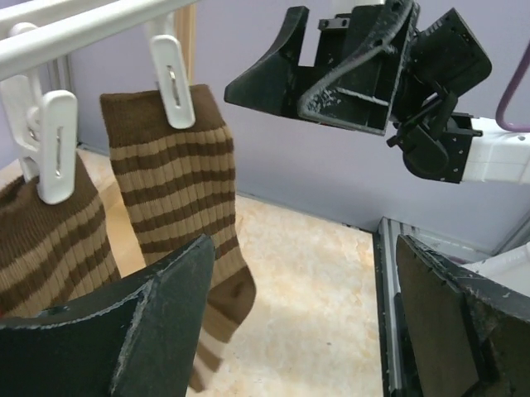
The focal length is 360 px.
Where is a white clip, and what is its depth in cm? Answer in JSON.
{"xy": [165, 45], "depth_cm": 17.8}
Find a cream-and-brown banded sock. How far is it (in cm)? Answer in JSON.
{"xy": [48, 262], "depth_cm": 16.4}
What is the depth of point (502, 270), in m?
0.453
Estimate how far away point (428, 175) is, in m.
0.378
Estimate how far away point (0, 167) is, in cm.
63.1
